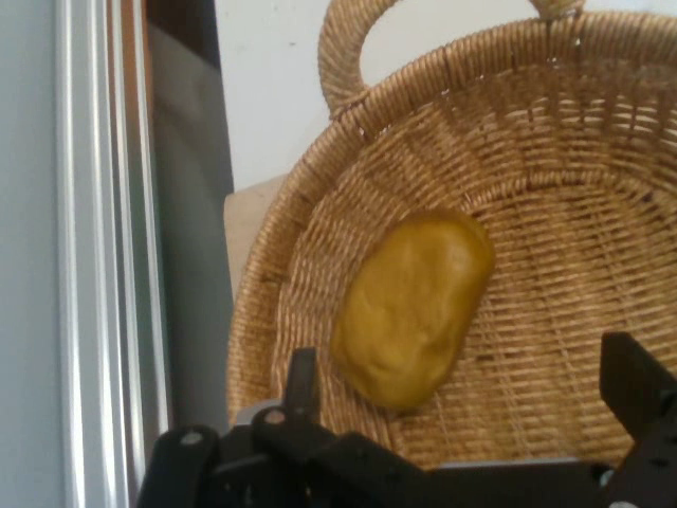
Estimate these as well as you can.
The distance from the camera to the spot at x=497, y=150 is 310 mm.
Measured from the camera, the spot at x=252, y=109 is 423 mm away.
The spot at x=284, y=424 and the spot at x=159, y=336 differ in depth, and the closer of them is the spot at x=284, y=424.
